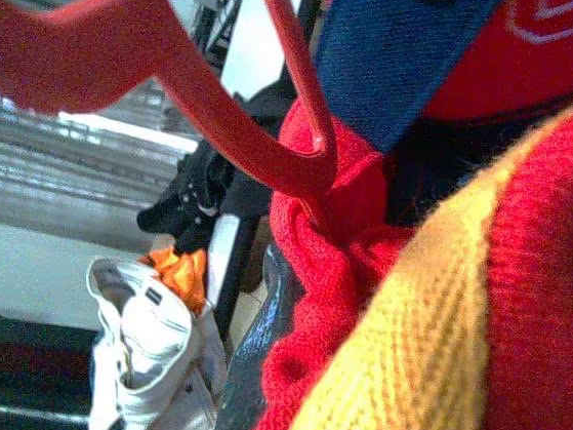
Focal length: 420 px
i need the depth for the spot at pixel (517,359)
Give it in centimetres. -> ~6.7 centimetres
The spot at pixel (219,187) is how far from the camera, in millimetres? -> ~589 millimetres
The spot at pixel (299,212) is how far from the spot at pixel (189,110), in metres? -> ~0.029 metres
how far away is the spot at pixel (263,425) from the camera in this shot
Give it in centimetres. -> ~7.5 centimetres
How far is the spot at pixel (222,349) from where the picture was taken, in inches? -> ~22.3 inches
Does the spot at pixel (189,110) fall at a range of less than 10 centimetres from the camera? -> yes
